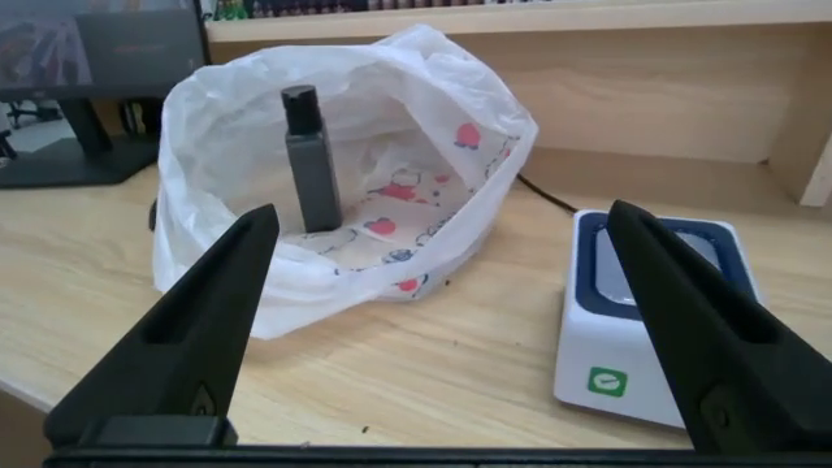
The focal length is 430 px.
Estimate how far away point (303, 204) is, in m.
0.404
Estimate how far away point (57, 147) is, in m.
0.717
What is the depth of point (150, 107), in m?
0.741
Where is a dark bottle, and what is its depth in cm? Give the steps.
Pixel: (311, 164)
Endpoints: (294, 87), (326, 231)
Span in pixels = √((326 - 294)² + (231 - 87)²) = 148 px
Real span ≈ 13.4 cm
Depth = focal length × real span / span in pixels = 430 × 13.4 / 148 = 38.9 cm
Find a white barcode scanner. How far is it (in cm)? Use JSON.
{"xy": [603, 345], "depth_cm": 21.6}
